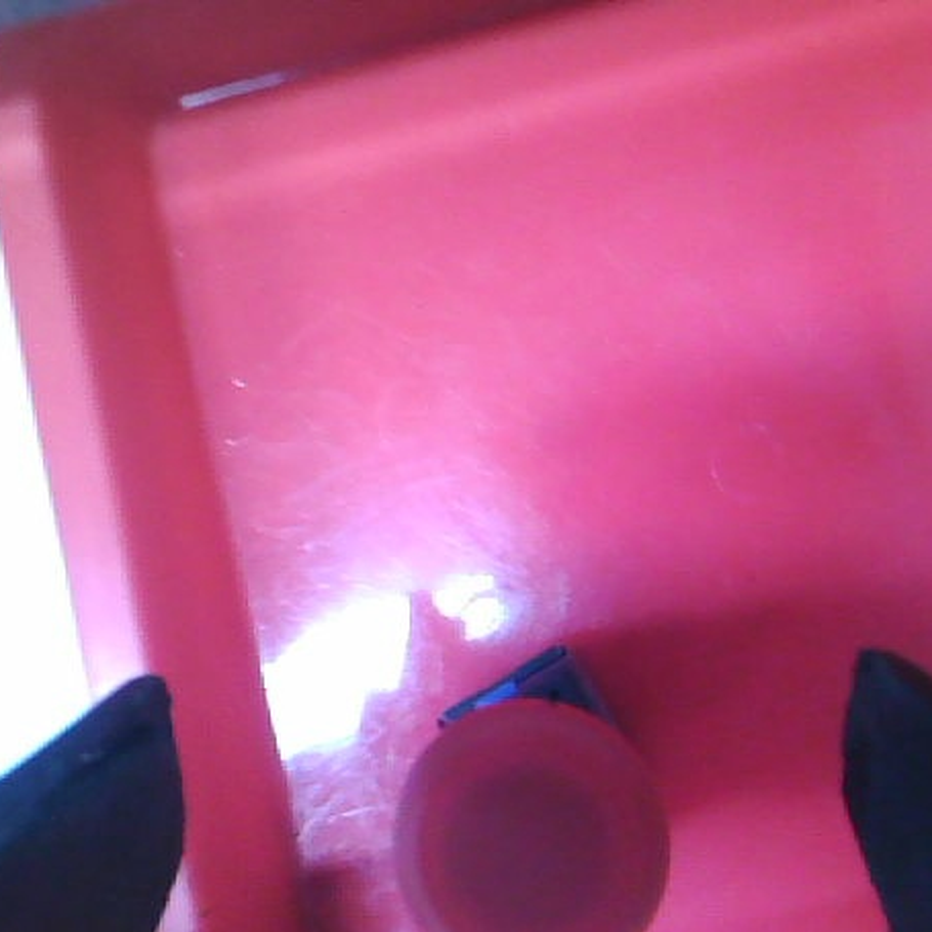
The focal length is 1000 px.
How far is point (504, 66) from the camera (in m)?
0.220
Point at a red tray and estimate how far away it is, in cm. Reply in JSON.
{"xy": [674, 371], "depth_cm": 21.4}
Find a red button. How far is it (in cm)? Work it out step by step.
Pixel: (533, 842)
Endpoints: (412, 908), (645, 767)
Size in pixels = √((645 − 412)² + (908 − 767)²) = 272 px
Actual size ≈ 3.7 cm
Depth = focal length × actual size / size in pixels = 1000 × 3.7 / 272 = 13.6 cm
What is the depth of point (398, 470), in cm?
21.8
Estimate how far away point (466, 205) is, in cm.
22.0
